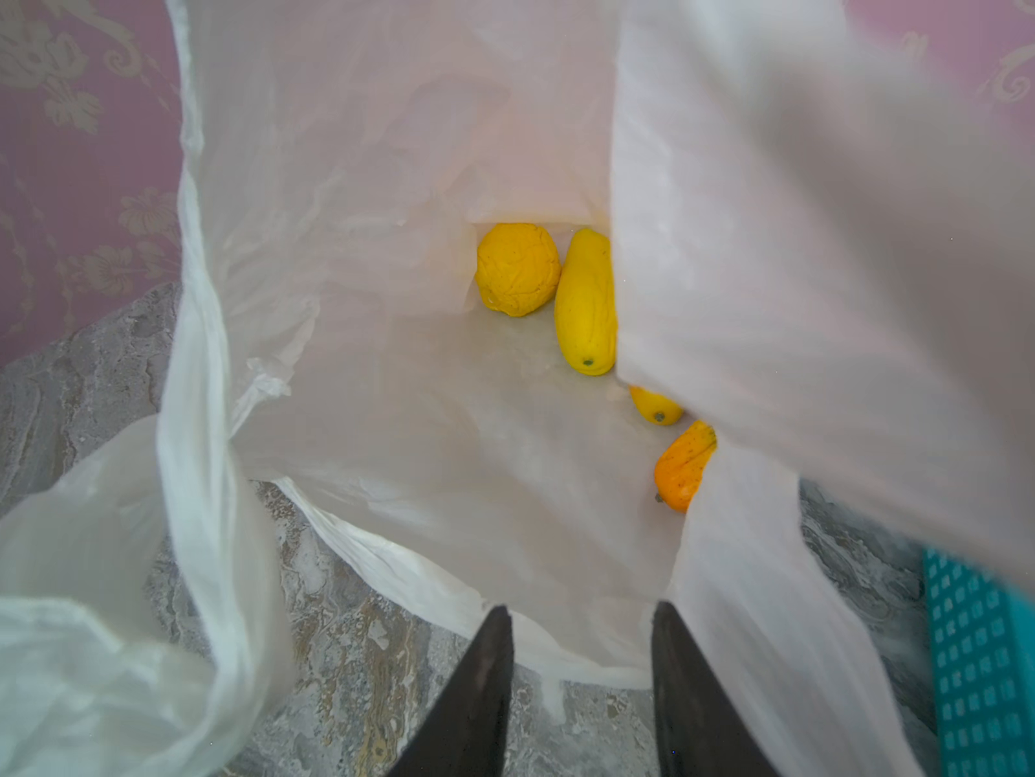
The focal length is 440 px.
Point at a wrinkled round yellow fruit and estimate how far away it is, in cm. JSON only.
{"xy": [517, 254], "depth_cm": 33.7}
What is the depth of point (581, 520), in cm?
27.6
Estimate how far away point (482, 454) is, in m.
0.299
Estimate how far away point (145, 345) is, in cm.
35.1
